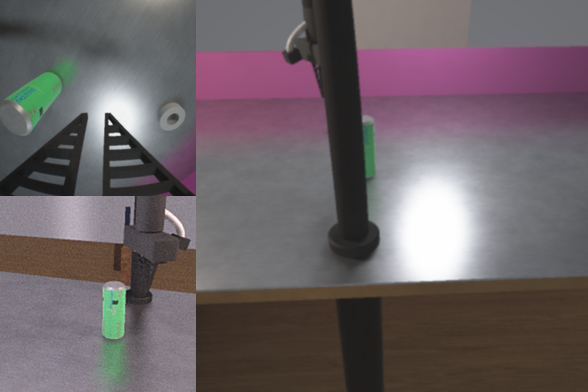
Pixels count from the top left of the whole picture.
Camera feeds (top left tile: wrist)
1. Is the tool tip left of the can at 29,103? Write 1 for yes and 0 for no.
0
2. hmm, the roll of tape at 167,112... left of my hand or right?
right
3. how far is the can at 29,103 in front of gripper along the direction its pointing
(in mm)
41
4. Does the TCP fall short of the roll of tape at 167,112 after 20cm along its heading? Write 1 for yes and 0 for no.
0
